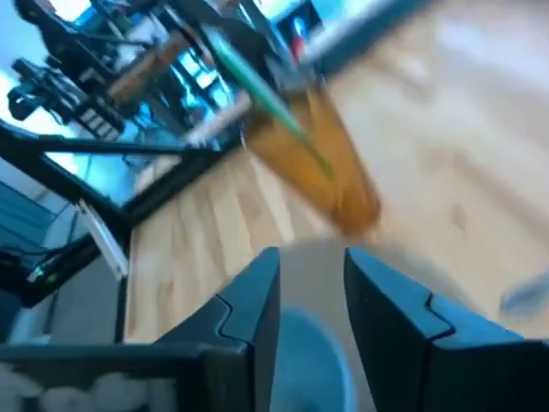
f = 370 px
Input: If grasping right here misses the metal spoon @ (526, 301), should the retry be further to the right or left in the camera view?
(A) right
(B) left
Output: (A) right
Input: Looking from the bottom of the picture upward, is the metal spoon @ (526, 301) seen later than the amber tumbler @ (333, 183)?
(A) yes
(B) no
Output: (B) no
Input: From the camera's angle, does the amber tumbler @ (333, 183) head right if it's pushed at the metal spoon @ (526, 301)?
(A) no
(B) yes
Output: (B) yes
